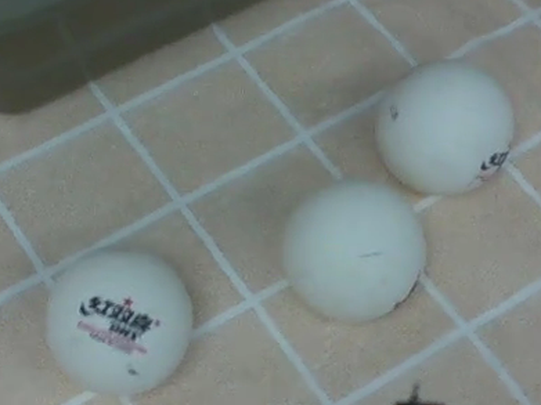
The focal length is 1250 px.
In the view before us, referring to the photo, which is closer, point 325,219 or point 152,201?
point 325,219

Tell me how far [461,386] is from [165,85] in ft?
0.433

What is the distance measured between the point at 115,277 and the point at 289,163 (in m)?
0.093

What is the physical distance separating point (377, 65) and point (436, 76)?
47 mm

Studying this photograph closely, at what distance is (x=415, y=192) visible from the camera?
390mm

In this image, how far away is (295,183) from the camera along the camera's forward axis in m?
0.386

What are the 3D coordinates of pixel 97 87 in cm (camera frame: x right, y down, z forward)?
(-5.5, -3.7, 39.7)

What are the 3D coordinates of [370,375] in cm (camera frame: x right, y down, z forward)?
(2.7, 4.8, 35.2)

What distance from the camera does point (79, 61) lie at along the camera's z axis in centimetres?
37.1

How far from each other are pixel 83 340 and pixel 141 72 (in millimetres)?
118

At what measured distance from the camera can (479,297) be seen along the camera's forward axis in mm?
372

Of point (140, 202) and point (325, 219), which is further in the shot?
point (140, 202)

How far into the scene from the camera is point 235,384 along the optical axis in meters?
0.345

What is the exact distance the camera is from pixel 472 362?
359 millimetres

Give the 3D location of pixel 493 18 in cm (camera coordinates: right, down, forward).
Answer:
(7.5, -6.3, 43.5)

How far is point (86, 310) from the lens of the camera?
1.023 feet

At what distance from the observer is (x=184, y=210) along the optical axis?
37.5cm

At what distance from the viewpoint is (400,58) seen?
42.0cm
